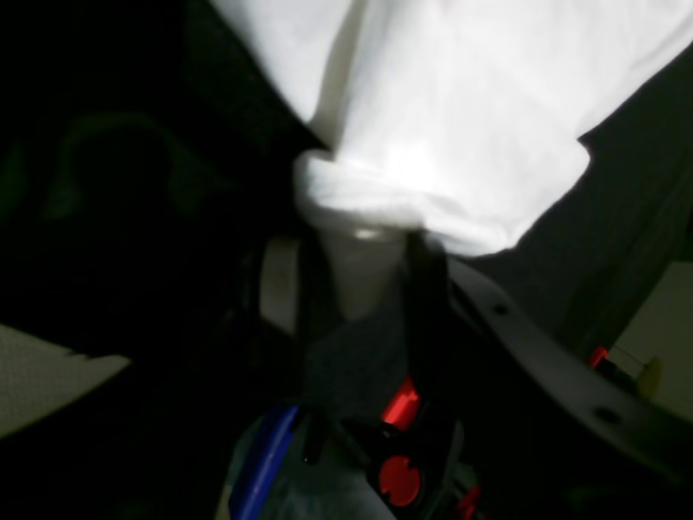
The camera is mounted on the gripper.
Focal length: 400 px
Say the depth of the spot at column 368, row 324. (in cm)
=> The camera is 17 cm from the spot at column 368, row 324.
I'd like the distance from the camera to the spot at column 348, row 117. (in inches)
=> Looks like 4 in.
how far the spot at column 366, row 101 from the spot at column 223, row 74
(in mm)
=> That's roughly 37 mm.
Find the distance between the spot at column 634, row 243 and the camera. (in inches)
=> 14 in or so.
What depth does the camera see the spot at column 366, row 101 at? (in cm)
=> It's roughly 10 cm from the lens.
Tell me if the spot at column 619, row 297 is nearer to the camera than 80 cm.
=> yes
